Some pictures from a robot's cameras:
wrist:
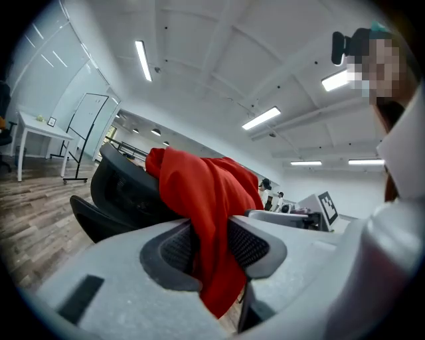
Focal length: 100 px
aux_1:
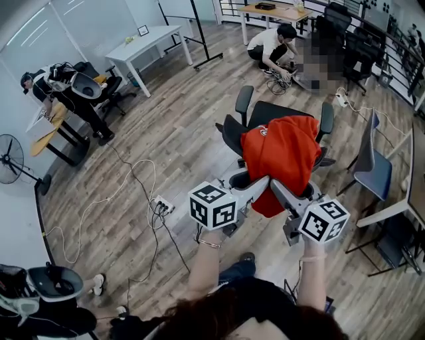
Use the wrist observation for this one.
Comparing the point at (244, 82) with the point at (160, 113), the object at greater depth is the point at (160, 113).
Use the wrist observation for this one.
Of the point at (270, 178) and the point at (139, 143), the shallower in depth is the point at (270, 178).
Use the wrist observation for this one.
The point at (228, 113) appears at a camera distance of three hundred sixty-one centimetres.
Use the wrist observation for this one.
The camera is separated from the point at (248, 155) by four hundred thirty-four centimetres.
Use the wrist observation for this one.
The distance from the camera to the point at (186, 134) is three hundred fifty centimetres.
